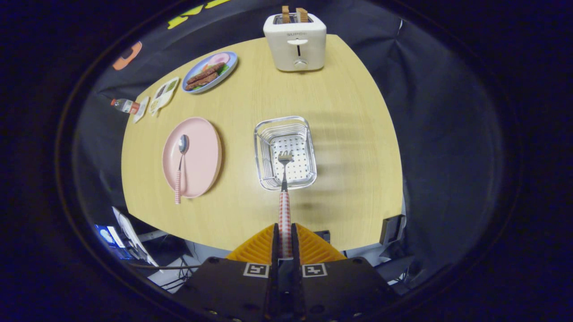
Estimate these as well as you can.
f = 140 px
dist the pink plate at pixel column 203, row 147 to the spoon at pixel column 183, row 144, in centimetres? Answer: 6.8
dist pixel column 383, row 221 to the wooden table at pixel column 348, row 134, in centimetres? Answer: 23.2
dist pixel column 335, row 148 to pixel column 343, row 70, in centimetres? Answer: 26.6
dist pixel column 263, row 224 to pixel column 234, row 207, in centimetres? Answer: 7.6
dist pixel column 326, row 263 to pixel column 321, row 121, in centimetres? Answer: 27.7
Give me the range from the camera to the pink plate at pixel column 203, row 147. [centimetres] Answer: 29.5
